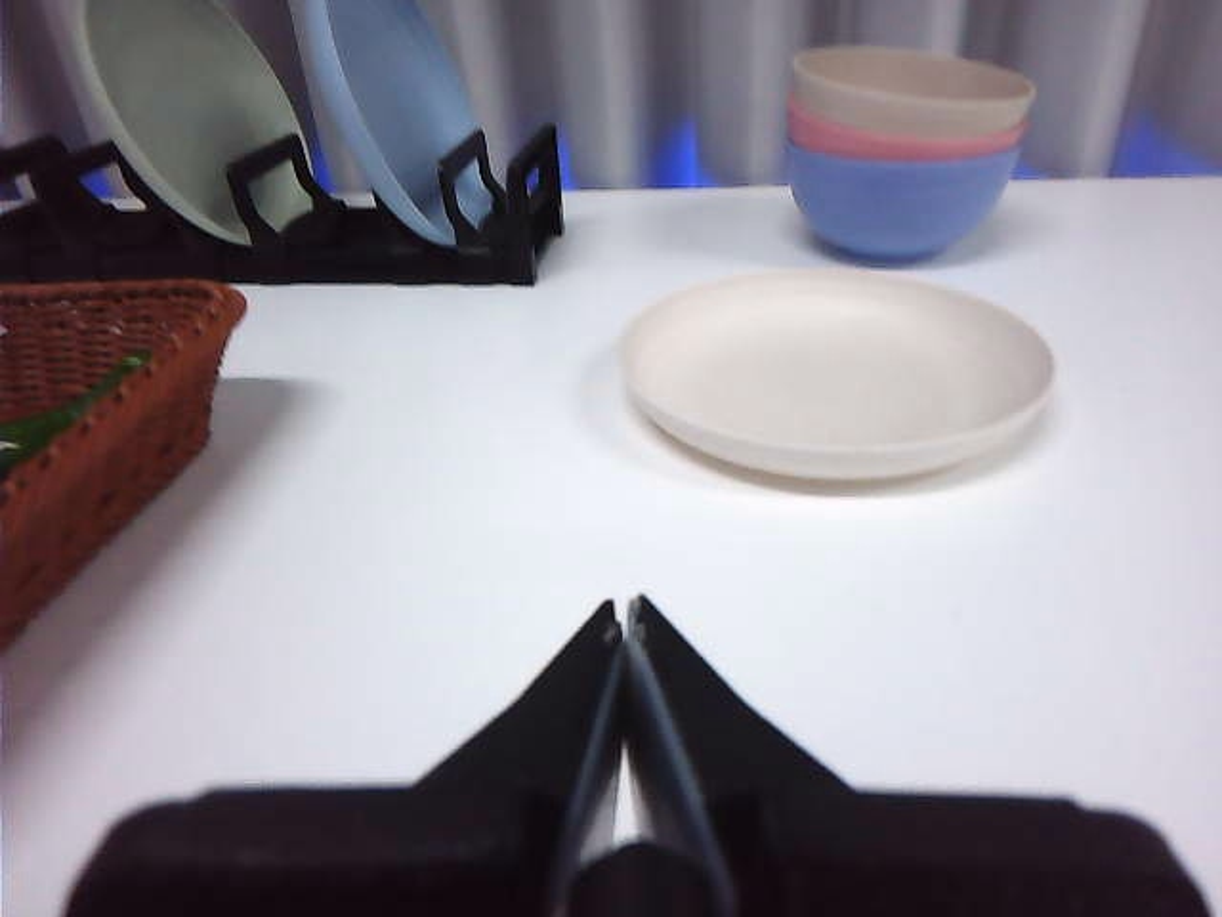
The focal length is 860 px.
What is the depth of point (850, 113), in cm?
50.5
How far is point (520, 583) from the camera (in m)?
0.32
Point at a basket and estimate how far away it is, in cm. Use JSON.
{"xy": [104, 411], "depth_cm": 30.7}
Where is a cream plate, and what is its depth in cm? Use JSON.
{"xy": [837, 365], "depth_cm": 44.6}
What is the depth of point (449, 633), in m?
0.30
